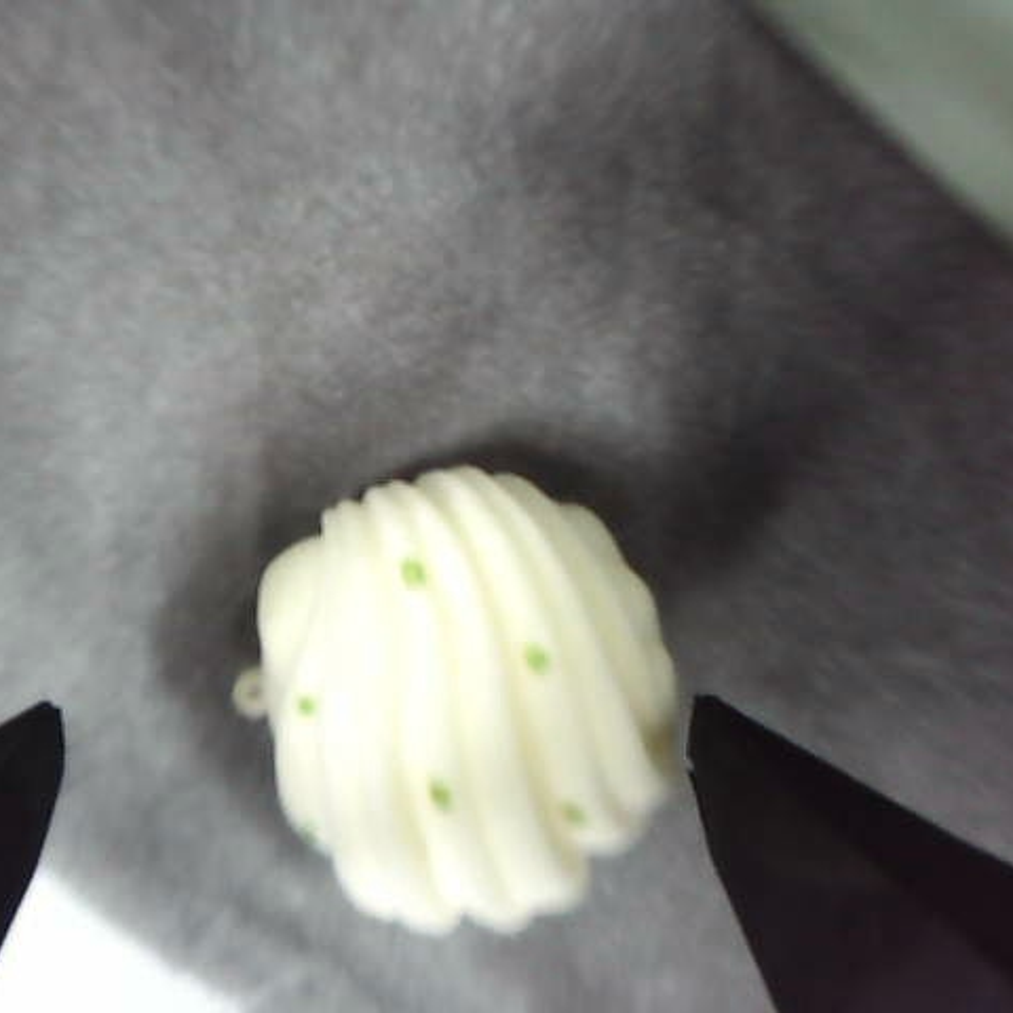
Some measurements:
**Question:** Grasp planning: width of the ridged bun in mm?
**Answer:** 50

**Question:** From this vantage point, how far off is the ridged bun in mm?
**Answer:** 105

